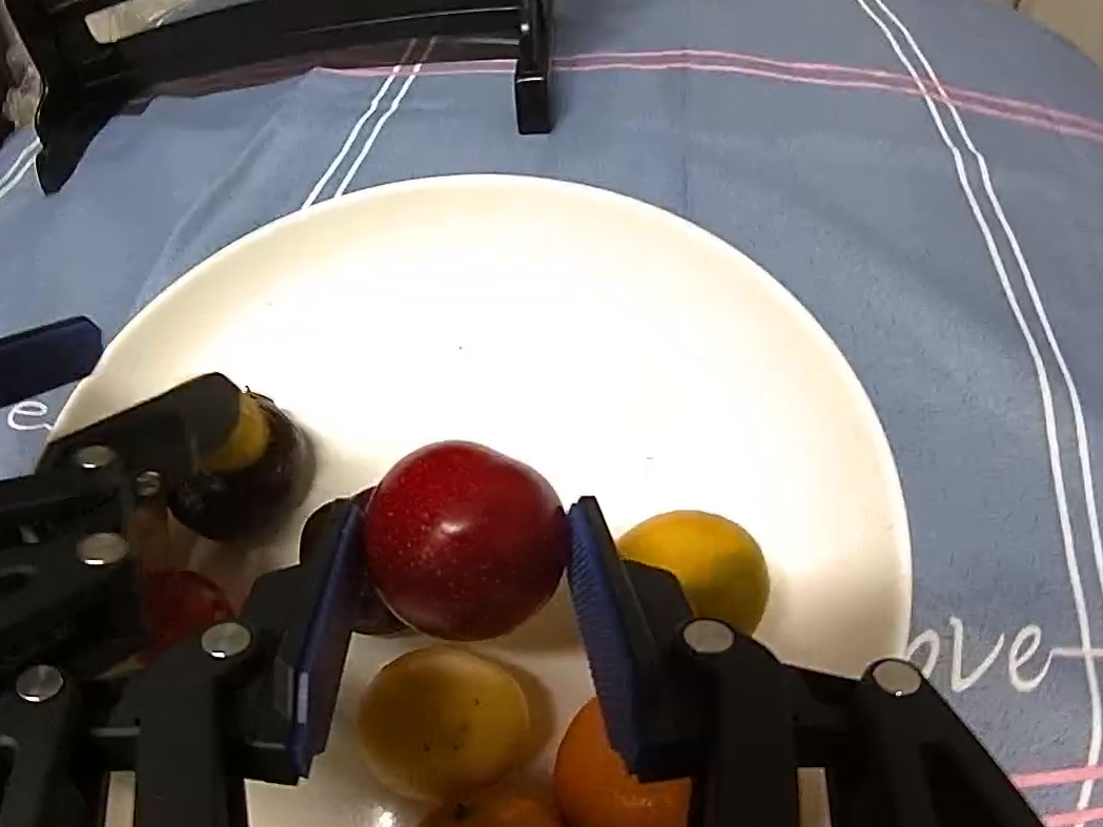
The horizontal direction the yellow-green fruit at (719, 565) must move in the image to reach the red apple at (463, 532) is left.
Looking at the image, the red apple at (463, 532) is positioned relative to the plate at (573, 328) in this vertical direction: down.
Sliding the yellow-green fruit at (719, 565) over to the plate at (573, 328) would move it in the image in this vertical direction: up.
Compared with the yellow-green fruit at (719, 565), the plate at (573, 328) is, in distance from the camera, farther.
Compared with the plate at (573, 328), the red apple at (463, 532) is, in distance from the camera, closer.
